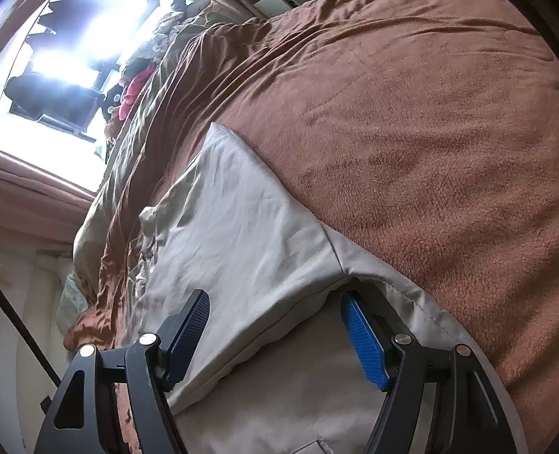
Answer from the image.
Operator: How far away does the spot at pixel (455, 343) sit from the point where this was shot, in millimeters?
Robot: Approximately 63 millimeters.
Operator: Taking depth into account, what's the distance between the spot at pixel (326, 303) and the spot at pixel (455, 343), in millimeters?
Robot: Somewhere around 71 millimeters.
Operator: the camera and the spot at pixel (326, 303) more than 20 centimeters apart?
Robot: no
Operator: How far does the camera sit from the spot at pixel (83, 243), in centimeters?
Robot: It's roughly 77.7 centimeters from the lens.
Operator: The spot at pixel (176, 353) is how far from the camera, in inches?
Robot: That's 2.6 inches.
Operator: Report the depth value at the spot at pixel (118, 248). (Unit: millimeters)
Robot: The spot at pixel (118, 248) sits about 567 millimeters away.
